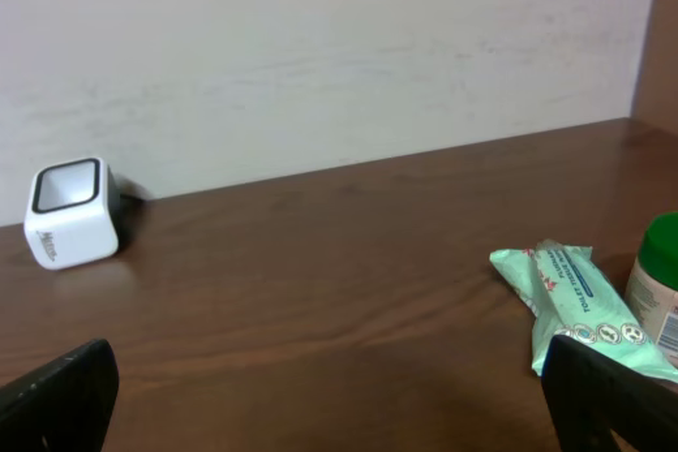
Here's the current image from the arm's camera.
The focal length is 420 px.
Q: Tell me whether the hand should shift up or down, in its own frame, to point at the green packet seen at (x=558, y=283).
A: To aim directly at the green packet seen at (x=558, y=283), the end effector must shift, in its own frame, down.
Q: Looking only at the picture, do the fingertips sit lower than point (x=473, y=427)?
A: No.
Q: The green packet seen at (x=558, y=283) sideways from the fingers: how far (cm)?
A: I need to move sideways to line up with the green packet seen at (x=558, y=283), and the move is 16.4 centimeters to the right.
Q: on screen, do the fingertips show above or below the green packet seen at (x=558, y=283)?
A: The fingertips appear below the green packet seen at (x=558, y=283) in the shot.
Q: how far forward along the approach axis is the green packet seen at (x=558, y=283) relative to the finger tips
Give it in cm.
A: Along the gripper's pointing direction, the green packet seen at (x=558, y=283) lies ahead of the fingertips by 18.3 centimeters.
